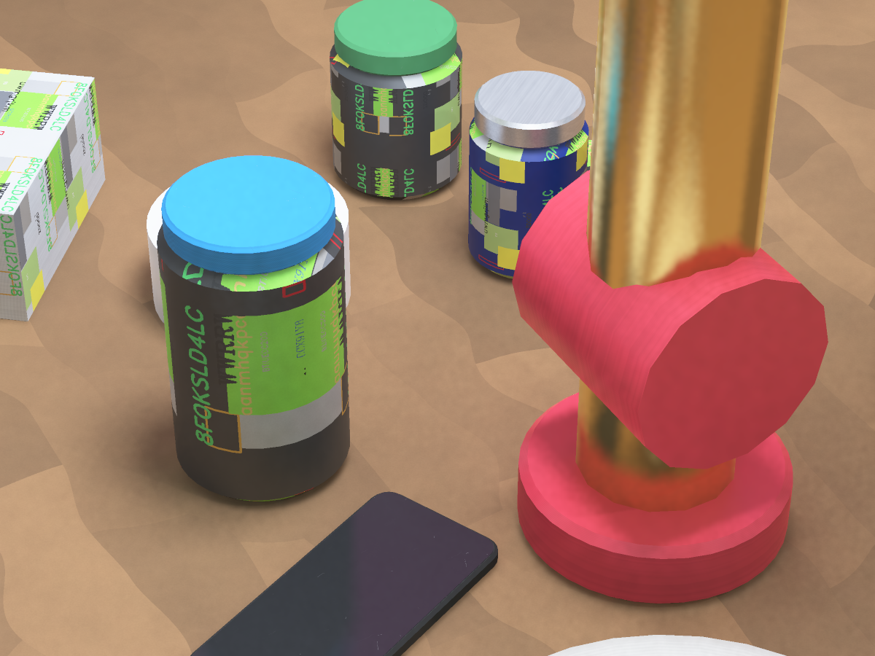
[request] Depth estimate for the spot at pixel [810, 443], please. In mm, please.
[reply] 1089
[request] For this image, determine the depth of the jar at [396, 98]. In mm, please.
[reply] 1213
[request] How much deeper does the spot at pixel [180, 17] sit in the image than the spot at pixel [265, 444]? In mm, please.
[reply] 403
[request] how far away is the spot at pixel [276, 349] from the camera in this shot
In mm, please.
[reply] 995
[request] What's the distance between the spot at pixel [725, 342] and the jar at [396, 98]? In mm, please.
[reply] 348
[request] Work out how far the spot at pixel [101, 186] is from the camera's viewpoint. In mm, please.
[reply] 1271
